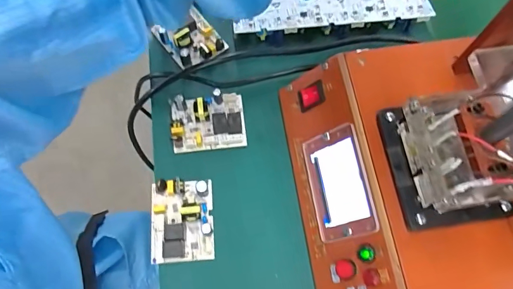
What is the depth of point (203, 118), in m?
0.404
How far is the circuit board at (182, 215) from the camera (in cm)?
37.7
